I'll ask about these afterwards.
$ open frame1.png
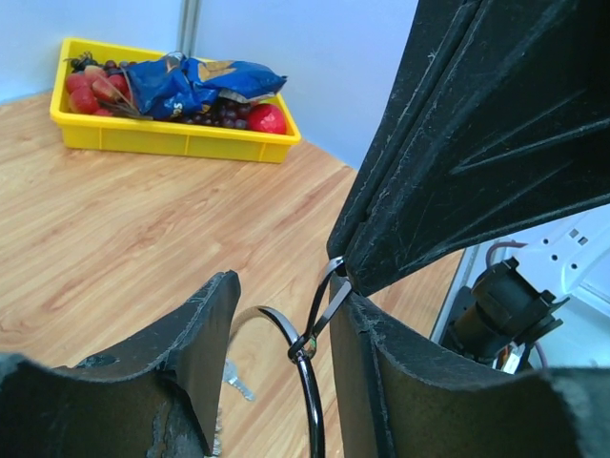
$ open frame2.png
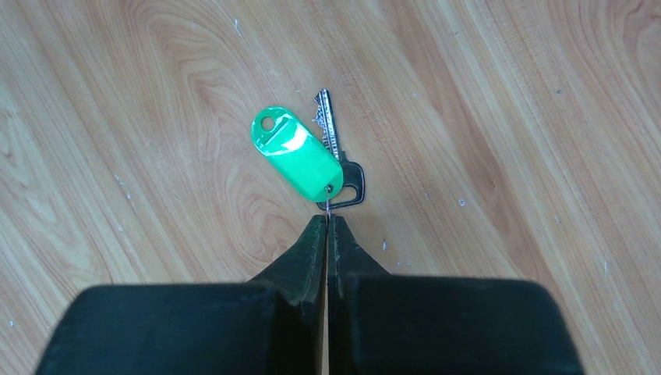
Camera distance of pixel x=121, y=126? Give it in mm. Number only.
148

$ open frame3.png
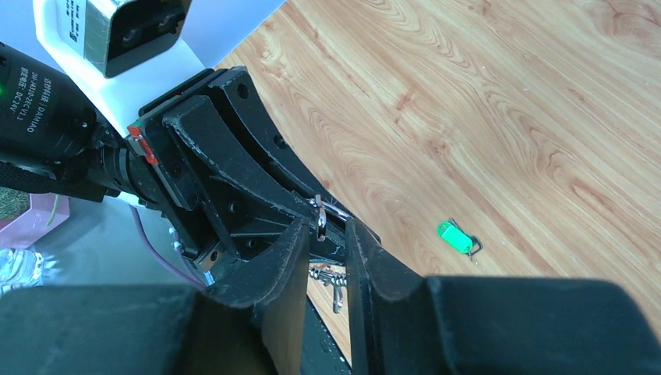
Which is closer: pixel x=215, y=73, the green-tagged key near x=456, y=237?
pixel x=215, y=73

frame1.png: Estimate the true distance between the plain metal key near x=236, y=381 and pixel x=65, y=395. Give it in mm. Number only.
412

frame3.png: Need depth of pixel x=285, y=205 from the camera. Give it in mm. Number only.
165

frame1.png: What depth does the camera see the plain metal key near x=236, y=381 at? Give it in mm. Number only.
422

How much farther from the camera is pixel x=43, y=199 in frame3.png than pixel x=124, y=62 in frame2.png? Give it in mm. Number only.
484

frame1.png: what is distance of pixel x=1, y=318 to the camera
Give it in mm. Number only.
385

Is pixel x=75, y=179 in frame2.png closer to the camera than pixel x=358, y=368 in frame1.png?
No

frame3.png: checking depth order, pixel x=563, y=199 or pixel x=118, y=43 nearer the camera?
pixel x=118, y=43

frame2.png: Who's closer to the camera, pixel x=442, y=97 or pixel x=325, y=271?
pixel x=325, y=271

